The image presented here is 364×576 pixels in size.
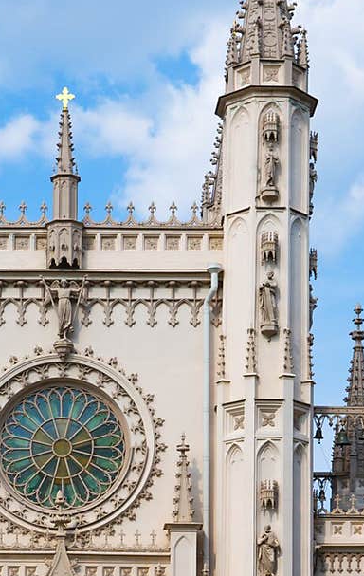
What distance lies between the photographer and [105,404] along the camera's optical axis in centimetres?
4303

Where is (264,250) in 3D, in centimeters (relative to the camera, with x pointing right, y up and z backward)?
(191, 85, -4208)

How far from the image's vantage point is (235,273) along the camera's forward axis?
139ft

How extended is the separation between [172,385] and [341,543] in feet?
17.7

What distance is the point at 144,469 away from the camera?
139 ft

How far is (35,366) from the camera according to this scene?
4283 cm

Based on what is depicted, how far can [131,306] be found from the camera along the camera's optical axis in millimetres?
43229

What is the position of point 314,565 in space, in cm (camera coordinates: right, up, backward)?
(305, -637, -4158)

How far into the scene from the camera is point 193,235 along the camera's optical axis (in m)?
43.5

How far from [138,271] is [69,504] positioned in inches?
225

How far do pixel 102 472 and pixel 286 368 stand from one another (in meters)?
5.04

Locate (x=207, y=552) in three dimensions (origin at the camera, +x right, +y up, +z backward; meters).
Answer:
(0.59, -6.10, -41.64)

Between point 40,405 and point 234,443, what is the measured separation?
491 cm

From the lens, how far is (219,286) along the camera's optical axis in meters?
43.1

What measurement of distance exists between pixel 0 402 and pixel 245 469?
6101 millimetres

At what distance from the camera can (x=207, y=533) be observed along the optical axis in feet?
137

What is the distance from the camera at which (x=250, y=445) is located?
41.1 metres

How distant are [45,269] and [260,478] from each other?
7211mm
